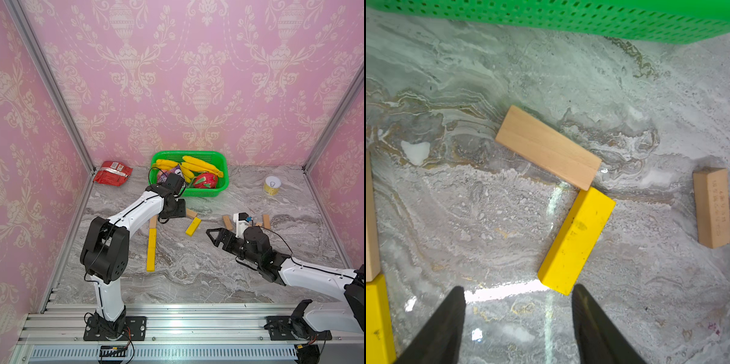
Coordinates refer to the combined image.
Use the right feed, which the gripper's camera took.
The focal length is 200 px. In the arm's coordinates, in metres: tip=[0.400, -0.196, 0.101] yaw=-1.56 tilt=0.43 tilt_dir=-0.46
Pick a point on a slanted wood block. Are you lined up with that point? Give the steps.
Slanted wood block: at (548, 148)
Going straight down, the gripper lands at: (499, 231)
Offset right in the picture ≈ 0.039 m
Offset up in the picture ≈ 0.067 m
Picture right, in the arm's axes = (cos(yaw), sin(yaw)) = (cos(-1.56), sin(-1.56)) = (0.011, -1.000)
Picture up, in the arm's axes = (-sin(yaw), cos(yaw)) = (1.000, 0.011)
Move = offset right × picture right + offset up × picture up = 0.039 × (0.011, -1.000) + 0.067 × (1.000, 0.011) = (0.067, -0.038) m
Target = tip + move = (0.400, -0.196) + (0.067, -0.038) = (0.467, -0.234) m
Length of the move = √(0.067² + (-0.038)²) = 0.077 m
Lined up (within 0.02 m)? 0.077 ≥ 0.02, so no
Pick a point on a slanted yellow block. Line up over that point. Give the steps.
Slanted yellow block: at (576, 241)
Going straight down, the gripper lands at: (499, 231)
Offset right in the picture ≈ 0.067 m
Offset up in the picture ≈ -0.009 m
Picture right, in the arm's axes = (cos(yaw), sin(yaw)) = (cos(-1.56), sin(-1.56)) = (0.011, -1.000)
Picture up, in the arm's axes = (-sin(yaw), cos(yaw)) = (1.000, 0.011)
Move = offset right × picture right + offset up × picture up = 0.067 × (0.011, -1.000) + (-0.009) × (1.000, 0.011) = (-0.008, -0.067) m
Target = tip + move = (0.400, -0.196) + (-0.008, -0.067) = (0.392, -0.263) m
Length of the move = √((-0.008)² + (-0.067)²) = 0.067 m
Lined up to begin with (within 0.02 m)? 0.067 ≥ 0.02, so no
